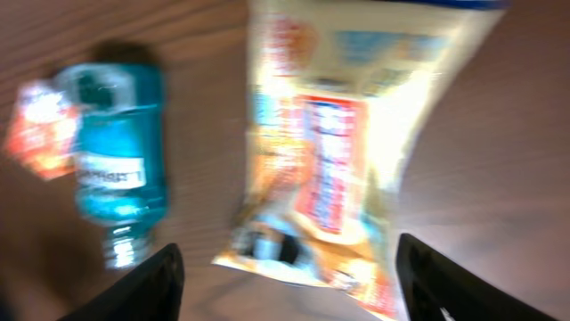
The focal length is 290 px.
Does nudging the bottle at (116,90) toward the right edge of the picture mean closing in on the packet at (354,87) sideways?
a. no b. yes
b
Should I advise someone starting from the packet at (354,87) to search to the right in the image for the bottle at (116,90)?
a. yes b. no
b
